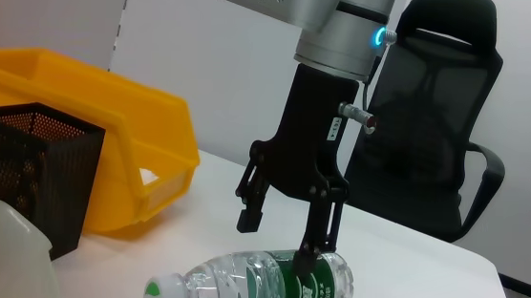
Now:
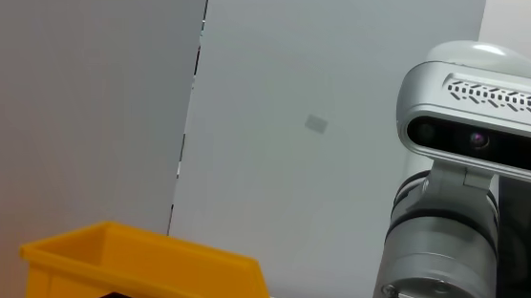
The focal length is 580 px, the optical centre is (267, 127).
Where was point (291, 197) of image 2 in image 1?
[232, 58]
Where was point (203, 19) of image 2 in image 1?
out of view
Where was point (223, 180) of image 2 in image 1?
[167, 34]
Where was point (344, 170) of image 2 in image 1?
[286, 38]
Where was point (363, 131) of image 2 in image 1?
hidden
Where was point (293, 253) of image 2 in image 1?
[228, 113]
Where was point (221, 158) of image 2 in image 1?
[166, 11]
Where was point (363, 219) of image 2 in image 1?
hidden
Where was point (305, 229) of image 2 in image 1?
[241, 91]
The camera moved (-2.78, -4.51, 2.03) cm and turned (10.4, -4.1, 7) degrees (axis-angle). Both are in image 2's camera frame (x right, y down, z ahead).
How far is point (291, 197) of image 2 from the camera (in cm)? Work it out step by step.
Match in image 1: (232, 58)
Lens distortion: small
With the camera's turn undone = (232, 58) rotated by (-10.4, 4.1, -7) degrees = (272, 166)
Parallax in y = 166 - 197 = -31 px
Pixels from centre = 166 - 127 = 39 px
Depth = (focal length * move down - pixels from centre * move ahead) / parallax = (580 * (-4.51) - 39 * 2.03) / (-31) = (-2615.8 - 79.17) / (-31) = -2694.97 / (-31) = 86.9 cm
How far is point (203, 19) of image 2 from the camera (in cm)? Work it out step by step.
Match in image 1: out of view, so can't triangulate
Estimated depth ~ 87.3 cm
